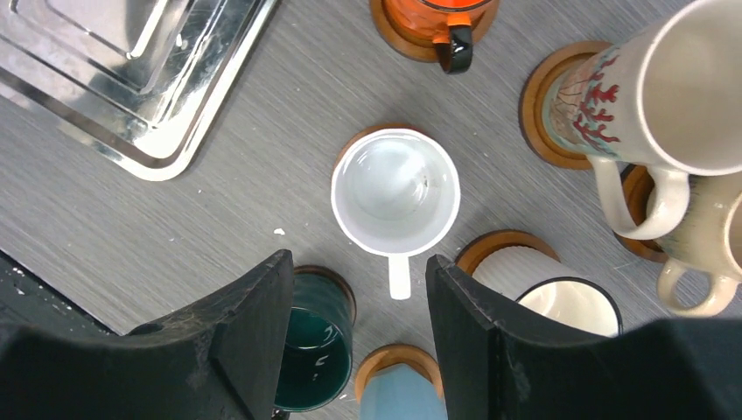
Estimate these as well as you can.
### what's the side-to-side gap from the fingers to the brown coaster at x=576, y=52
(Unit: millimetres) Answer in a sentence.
Relative to the jaws, the side-to-side position of the brown coaster at x=576, y=52 is 182 mm right.

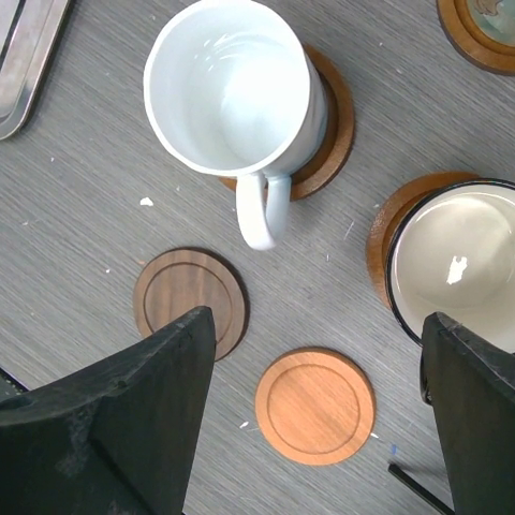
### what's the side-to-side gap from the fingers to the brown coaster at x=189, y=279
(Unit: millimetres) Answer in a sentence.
Relative to the jaws, the side-to-side position of the brown coaster at x=189, y=279 is 98 mm left.

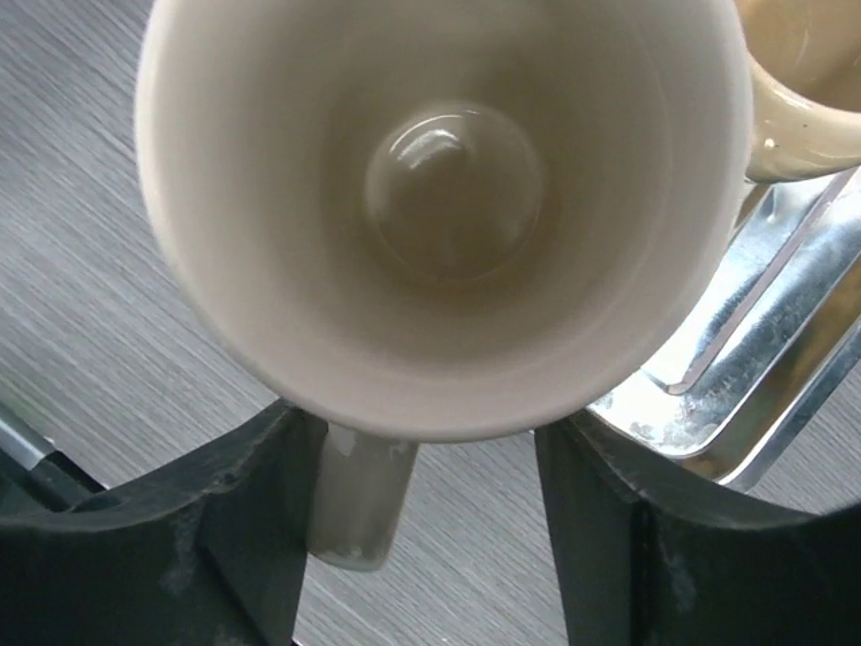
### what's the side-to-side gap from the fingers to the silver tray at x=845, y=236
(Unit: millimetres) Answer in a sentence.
Relative to the jaws, the side-to-side position of the silver tray at x=845, y=236 is 157 mm right.

